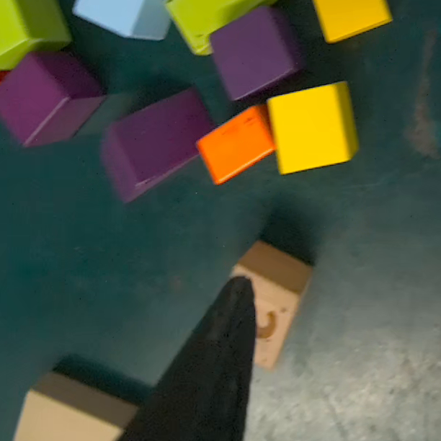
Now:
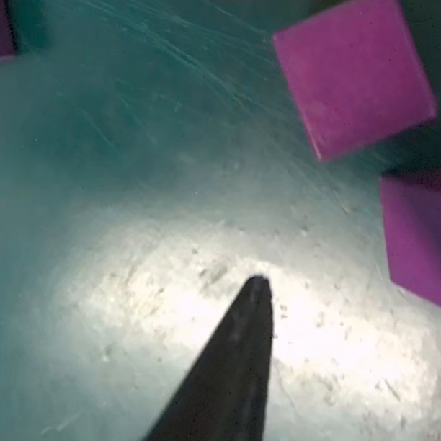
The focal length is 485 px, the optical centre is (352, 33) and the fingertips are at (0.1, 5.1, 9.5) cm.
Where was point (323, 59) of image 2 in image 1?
[11, 99]
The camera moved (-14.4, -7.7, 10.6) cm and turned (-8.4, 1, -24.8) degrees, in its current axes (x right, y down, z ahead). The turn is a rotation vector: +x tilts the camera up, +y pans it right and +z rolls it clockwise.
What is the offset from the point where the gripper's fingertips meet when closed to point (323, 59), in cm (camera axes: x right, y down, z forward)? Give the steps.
Match in image 1: (11, 99)
Lens distortion: small
With the camera's turn undone = (11, 99) rotated by (8.4, -1, 24.8) degrees = (13, -124)
Parallax in x = 13 - 323 = -310 px
Pixels from centre = 13 - 352 = -339 px
Depth = (focal length · move right - pixels from centre · move ahead) / parallax = (485 · (-14.4) - (-339) · 10.6) / (-310) = (-6984 - (-3593.4)) / (-310) = -3390.6 / (-310) = 10.9 cm
Right of the camera = (x - centre x) · depth / focal length = (323 - 352) · 10.9 / 485 = -0.7 cm
Down from the camera = (y - centre y) · depth / focal length = (59 - 33) · 10.9 / 485 = 0.6 cm
From the fingertips = (right, down, depth) - fingertips = (-0.7, 0.6, 10.9) - (0.1, 5.1, 9.5) = (-0.8, -4.5, 1.4) cm
Between the fingers? no
